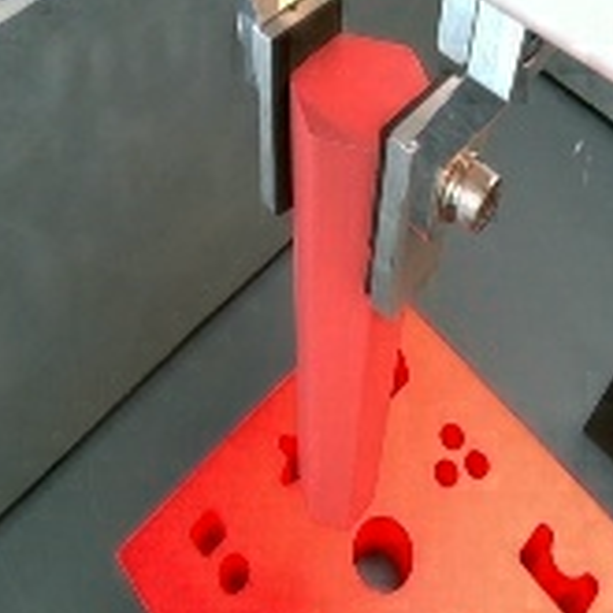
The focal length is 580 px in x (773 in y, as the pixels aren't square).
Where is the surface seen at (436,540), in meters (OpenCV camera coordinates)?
(0.077, 0.104, 0.337)

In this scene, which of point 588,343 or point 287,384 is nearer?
point 287,384

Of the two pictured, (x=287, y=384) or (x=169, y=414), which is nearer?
(x=287, y=384)

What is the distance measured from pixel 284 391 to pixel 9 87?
0.231 metres

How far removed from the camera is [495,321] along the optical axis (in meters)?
0.467

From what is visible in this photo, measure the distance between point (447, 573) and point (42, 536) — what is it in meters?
0.272

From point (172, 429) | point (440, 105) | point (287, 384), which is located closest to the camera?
point (440, 105)

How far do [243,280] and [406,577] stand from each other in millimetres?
220

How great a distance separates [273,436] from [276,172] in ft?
0.788

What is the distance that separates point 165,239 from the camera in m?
0.442

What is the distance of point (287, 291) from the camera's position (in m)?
0.486

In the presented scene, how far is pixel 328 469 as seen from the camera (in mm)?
205

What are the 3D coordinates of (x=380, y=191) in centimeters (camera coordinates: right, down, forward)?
(1.6, -1.8, 12.5)

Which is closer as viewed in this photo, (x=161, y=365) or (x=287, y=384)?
(x=287, y=384)

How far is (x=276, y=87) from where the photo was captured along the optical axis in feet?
0.451

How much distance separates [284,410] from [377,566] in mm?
98

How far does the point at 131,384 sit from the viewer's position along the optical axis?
0.435 metres

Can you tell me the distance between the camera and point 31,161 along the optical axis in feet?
1.278

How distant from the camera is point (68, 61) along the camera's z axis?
1.316 feet

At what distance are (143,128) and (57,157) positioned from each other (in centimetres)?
6.2

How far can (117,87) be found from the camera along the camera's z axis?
41.8cm

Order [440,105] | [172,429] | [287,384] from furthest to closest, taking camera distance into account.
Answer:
[172,429]
[287,384]
[440,105]

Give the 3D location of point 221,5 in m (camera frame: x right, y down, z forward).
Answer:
(-0.065, -0.172, 0.453)
